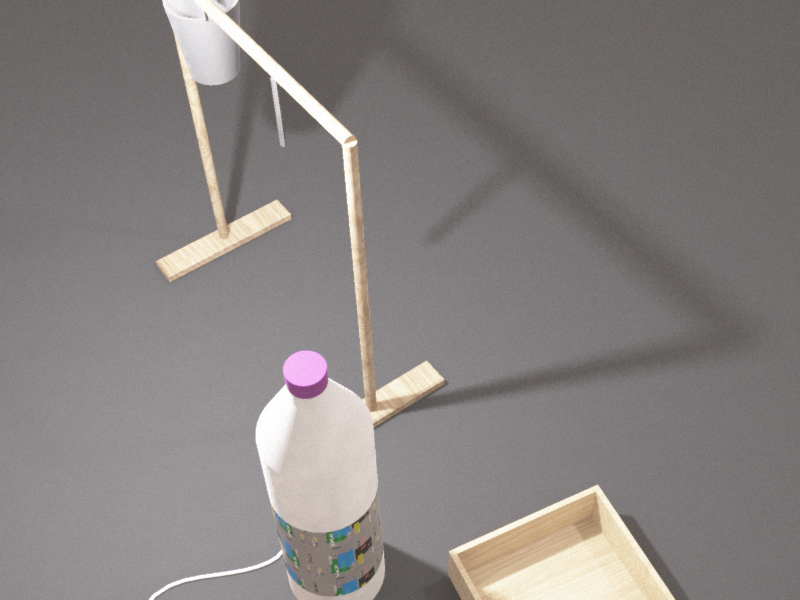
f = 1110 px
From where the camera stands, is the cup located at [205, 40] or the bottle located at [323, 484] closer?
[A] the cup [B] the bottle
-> [B]
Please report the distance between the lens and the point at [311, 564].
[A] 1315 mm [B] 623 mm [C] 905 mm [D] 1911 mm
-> [C]
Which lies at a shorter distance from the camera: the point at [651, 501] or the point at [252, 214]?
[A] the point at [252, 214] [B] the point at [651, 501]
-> [B]
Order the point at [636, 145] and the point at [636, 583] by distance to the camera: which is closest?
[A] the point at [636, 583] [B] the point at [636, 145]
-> [A]
